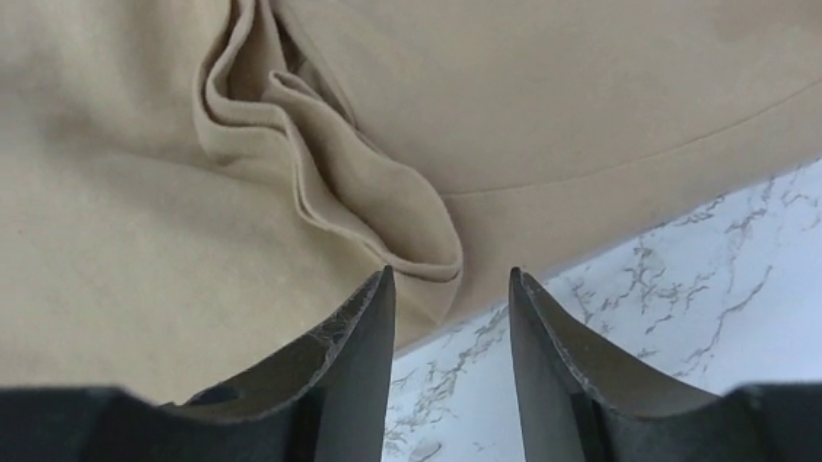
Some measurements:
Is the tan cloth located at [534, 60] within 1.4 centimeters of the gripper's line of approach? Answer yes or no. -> no
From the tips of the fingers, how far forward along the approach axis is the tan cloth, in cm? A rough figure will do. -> 9 centimeters
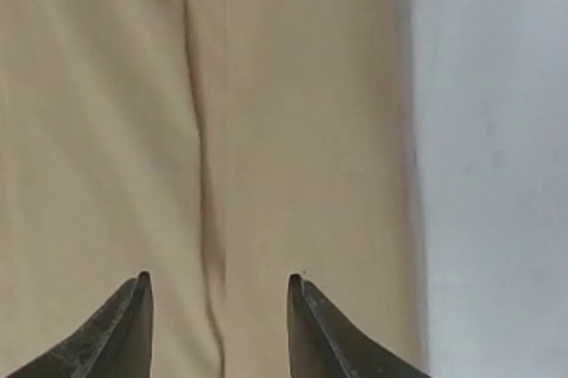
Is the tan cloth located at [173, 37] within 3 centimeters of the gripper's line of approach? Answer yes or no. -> no
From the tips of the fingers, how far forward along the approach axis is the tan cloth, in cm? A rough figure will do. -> 16 centimeters
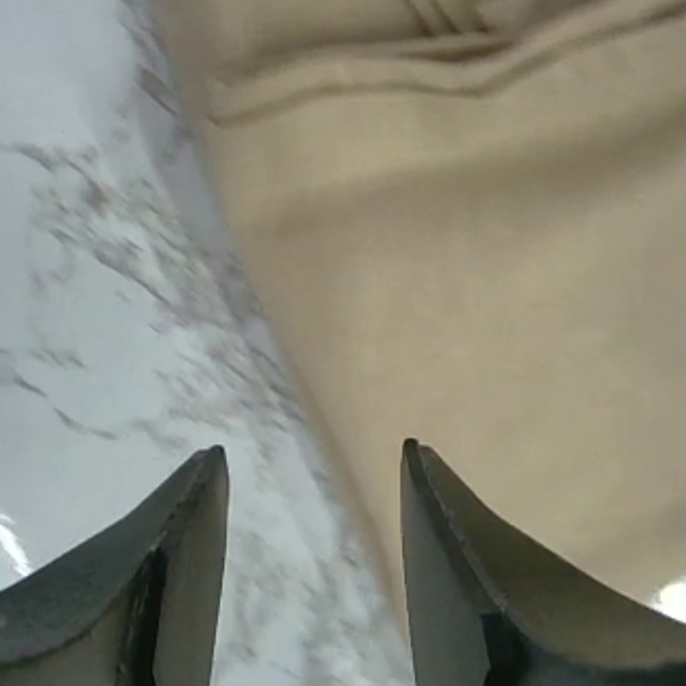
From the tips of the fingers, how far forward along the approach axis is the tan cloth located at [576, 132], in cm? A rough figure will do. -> 11 centimeters
